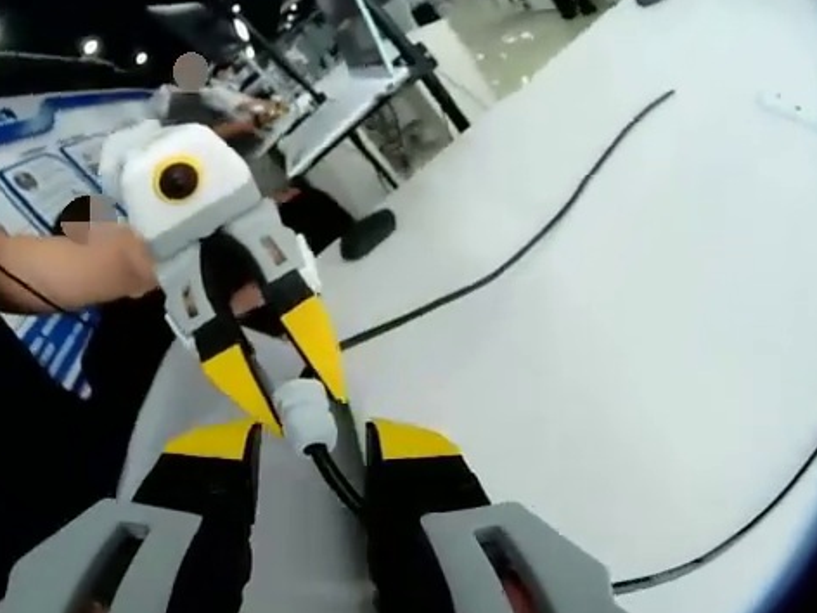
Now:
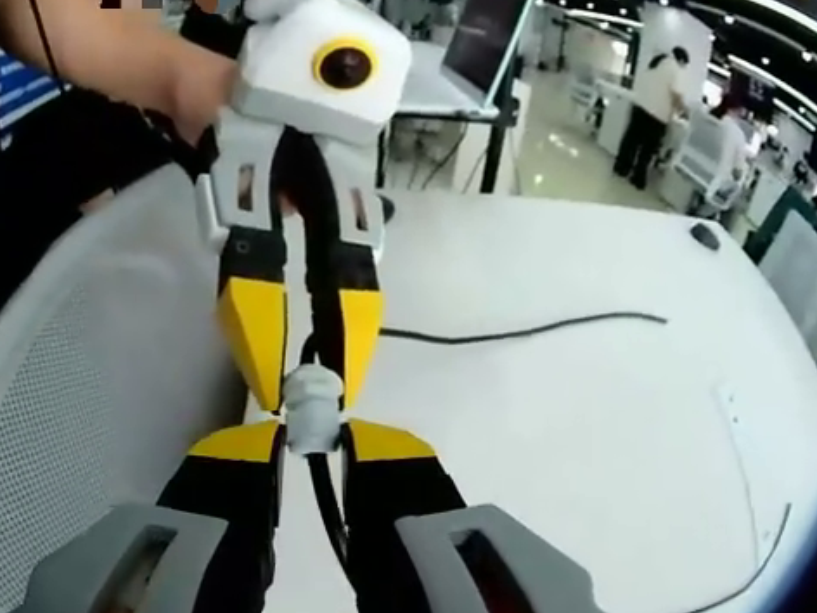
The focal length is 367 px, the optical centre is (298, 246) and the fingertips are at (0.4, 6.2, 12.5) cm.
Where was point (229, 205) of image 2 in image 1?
[184, 321]
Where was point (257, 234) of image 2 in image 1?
[208, 325]
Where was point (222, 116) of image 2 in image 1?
[156, 270]
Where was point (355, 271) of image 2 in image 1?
[290, 294]
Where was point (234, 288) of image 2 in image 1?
[207, 369]
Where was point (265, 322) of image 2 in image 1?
[237, 377]
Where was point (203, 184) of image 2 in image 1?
[168, 320]
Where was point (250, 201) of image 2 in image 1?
[195, 308]
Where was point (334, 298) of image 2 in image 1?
[284, 327]
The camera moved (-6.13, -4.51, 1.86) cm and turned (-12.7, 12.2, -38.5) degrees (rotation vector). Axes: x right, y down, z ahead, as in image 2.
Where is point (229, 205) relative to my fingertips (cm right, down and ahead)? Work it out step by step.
Same point in image 1: (184, 321)
Lens distortion: small
Without the rotation = (184, 321) rotated by (12.7, -12.2, 38.5) degrees = (98, 124)
Shift in x = 98 - 229 = -131 px
Pixels from centre = 98 - 298 = -200 px
Depth = (focal length * move right - pixels from centre * move ahead) / shift = (367 * (-6.13) - (-200) * 1.86) / (-131) = (-2249.71 - (-372)) / (-131) = -1877.71 / (-131) = 14.3 cm
Right of the camera = (x - centre x) * depth / focal length = (229 - 298) * 14.3 / 367 = -2.7 cm
Down from the camera = (y - centre y) * depth / focal length = (205 - 246) * 14.3 / 367 = -1.6 cm
From the fingertips = (right, down, depth) - fingertips = (-2.7, -1.6, 14.3) - (0.4, 6.2, 12.5) = (-3.1, -7.8, 1.8) cm
Between the fingers? no
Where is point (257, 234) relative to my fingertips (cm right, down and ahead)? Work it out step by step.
Same point in image 1: (208, 325)
Lens distortion: small
Without the rotation = (208, 325) rotated by (12.7, -12.2, 38.5) degrees = (120, 146)
Shift in x = 120 - 257 = -137 px
Pixels from centre = 120 - 298 = -178 px
Depth = (focal length * move right - pixels from centre * move ahead) / shift = (367 * (-6.13) - (-178) * 1.86) / (-137) = (-2249.71 - (-331.08)) / (-137) = -1918.63 / (-137) = 14.0 cm
Right of the camera = (x - centre x) * depth / focal length = (257 - 298) * 14.0 / 367 = -1.6 cm
Down from the camera = (y - centre y) * depth / focal length = (234 - 246) * 14.0 / 367 = -0.5 cm
From the fingertips = (right, down, depth) - fingertips = (-1.6, -0.5, 14.0) - (0.4, 6.2, 12.5) = (-2.0, -6.7, 1.5) cm
Between the fingers? no
